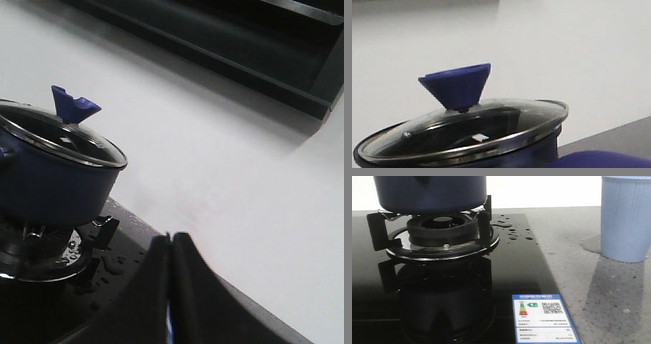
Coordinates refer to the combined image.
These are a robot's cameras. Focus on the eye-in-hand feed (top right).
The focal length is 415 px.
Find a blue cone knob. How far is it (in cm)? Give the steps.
Pixel: (457, 84)
Edges: (454, 69), (461, 110)
Apparent span = √((461 − 454)² + (110 − 69)²) = 42 px
Physical span ≈ 3.3 cm
Depth = focal length × physical span / apparent span = 415 × 3.3 / 42 = 32.6 cm
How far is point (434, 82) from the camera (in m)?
0.315
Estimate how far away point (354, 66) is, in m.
0.534
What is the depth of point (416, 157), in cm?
26.8
